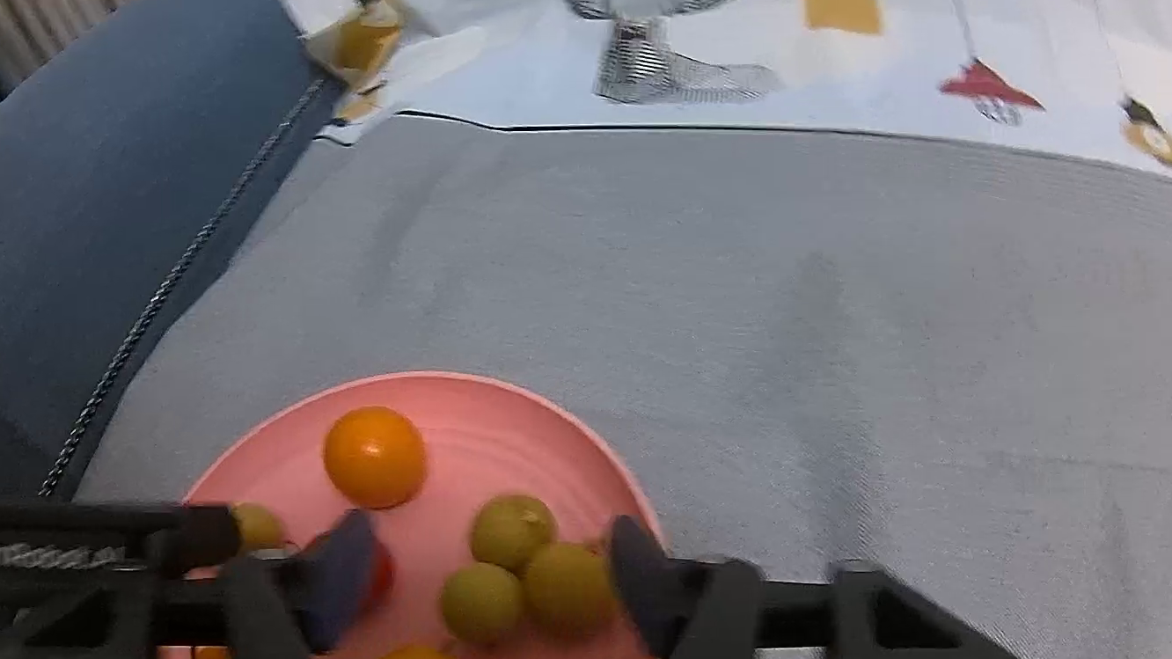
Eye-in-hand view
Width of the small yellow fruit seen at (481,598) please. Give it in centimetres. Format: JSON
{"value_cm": 2.6}
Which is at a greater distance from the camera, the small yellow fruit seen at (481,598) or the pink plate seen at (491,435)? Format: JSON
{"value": "pink plate"}
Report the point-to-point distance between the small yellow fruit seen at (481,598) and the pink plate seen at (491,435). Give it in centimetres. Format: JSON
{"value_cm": 7.3}
